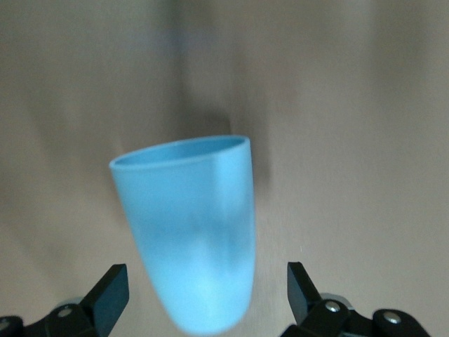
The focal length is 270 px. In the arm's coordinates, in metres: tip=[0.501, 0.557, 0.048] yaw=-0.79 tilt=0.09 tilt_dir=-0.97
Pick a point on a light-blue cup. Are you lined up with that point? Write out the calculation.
Light-blue cup: at (186, 192)
Spot straight below the gripper: (208, 268)
Gap right in the image ≈ -0.011 m
Gap up in the image ≈ 0.052 m
Image right, in the arm's axes = (cos(yaw), sin(yaw)) = (cos(-0.79), sin(-0.79)) = (0.704, -0.710)
Image up, in the arm's axes = (-sin(yaw), cos(yaw)) = (0.710, 0.704)
Move = gap right × image right + gap up × image up = -0.011 × (0.704, -0.710) + 0.052 × (0.710, 0.704) = (0.029, 0.044) m
New position = tip + move = (0.501, 0.557) + (0.029, 0.044) = (0.530, 0.601) m
Length of the move = √(0.029² + 0.044²) = 0.053 m
Lined up (within 0.02 m)? 0.053 ≥ 0.02, so no
